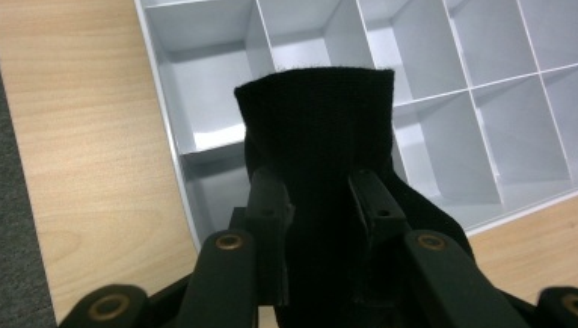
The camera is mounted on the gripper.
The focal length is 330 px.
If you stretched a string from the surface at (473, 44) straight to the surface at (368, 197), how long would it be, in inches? 10.2 inches.
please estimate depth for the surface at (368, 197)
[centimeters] 8.4 centimeters.
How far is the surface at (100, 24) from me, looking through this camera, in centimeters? 21.5 centimeters.
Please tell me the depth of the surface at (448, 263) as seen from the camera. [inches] 2.5 inches.
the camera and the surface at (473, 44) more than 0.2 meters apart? Yep.
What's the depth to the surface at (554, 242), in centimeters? 29.2 centimeters.
